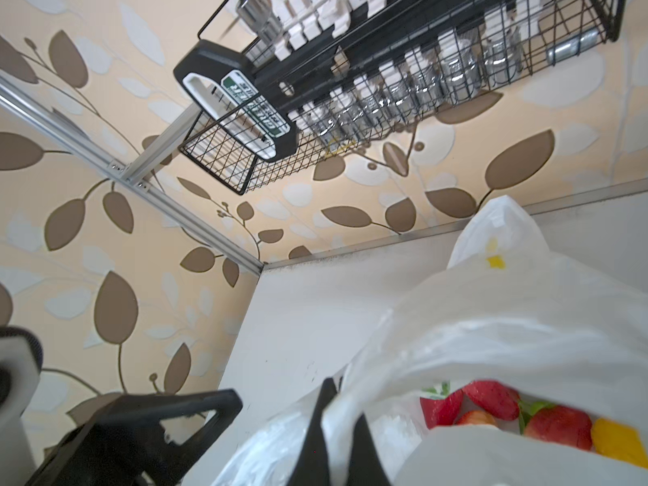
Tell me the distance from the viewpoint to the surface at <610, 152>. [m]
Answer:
0.359
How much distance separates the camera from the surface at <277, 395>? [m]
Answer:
0.585
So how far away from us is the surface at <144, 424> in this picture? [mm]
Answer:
182
